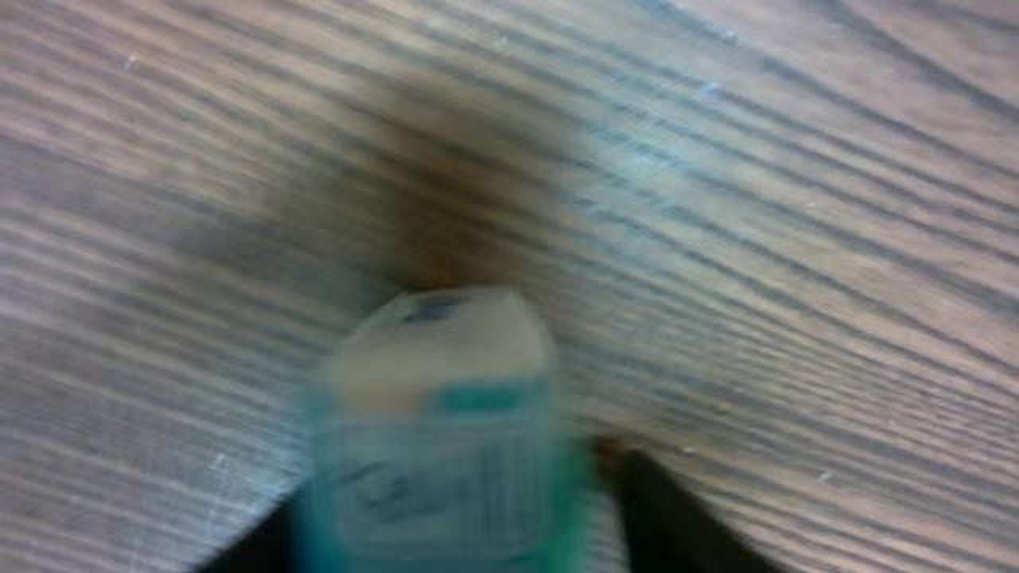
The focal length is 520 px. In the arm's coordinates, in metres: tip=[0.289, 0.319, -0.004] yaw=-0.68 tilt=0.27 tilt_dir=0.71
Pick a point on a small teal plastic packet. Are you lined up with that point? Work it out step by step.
Small teal plastic packet: pixel (451, 471)
Spot straight below the gripper: (503, 462)
Error right in the picture ≈ -0.008 m
Error up in the picture ≈ 0.014 m
Picture right, in the arm's axes = (cos(yaw), sin(yaw)) = (cos(-0.68), sin(-0.68)) = (0.778, -0.629)
Picture up, in the arm's axes = (-sin(yaw), cos(yaw)) = (0.629, 0.778)
Move = error right × picture right + error up × picture up = -0.008 × (0.778, -0.629) + 0.014 × (0.629, 0.778) = (0.003, 0.016) m
New position = tip + move = (0.289, 0.319) + (0.003, 0.016) = (0.292, 0.335) m
Distance to move = √(0.003² + 0.016²) = 0.016 m
Lined up (within 0.02 m)? 0.016 < 0.02, so yes
